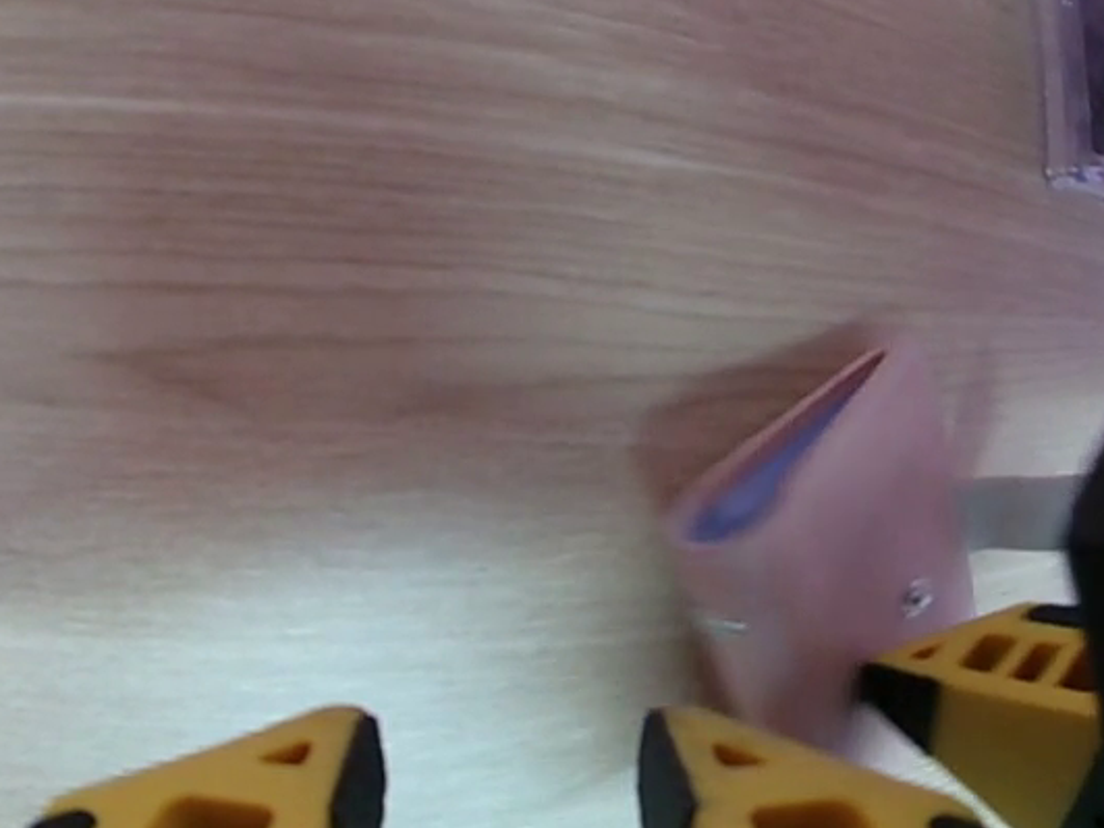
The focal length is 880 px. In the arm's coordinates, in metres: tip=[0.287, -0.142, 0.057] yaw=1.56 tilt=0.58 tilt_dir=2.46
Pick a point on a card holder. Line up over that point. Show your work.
Card holder: pixel (816, 548)
Spot straight below the gripper: (389, 596)
Error right in the image ≈ 0.075 m
Error up in the image ≈ 0.004 m
Image right, in the arm's axes = (cos(yaw), sin(yaw)) = (cos(1.56), sin(1.56)) = (0.011, 1.000)
Image up, in the arm's axes = (-sin(yaw), cos(yaw)) = (-1.000, 0.011)
Move = error right × image right + error up × image up = 0.075 × (0.011, 1.000) + 0.004 × (-1.000, 0.011) = (-0.003, 0.075) m
Target = tip + move = (0.287, -0.142) + (-0.003, 0.075) = (0.284, -0.067) m
Length of the move = √((-0.003)² + 0.075²) = 0.075 m
Lined up before moving (within 0.02 m)? 0.075 ≥ 0.02, so no
